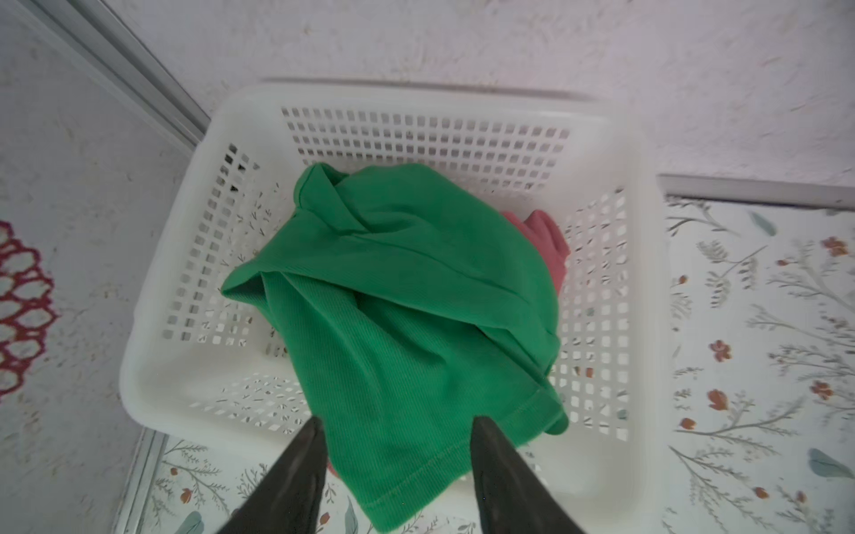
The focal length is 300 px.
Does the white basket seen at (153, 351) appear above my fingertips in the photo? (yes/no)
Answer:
Yes.
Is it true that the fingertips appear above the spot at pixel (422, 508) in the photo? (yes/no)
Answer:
Yes.
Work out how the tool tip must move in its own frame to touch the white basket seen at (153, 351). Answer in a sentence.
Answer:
The TCP reaches the white basket seen at (153, 351) after a tool-frame translation of 18.1 cm to the left, 6.5 cm down and 11.2 cm forward.
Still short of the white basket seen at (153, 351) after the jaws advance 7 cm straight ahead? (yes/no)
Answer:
yes
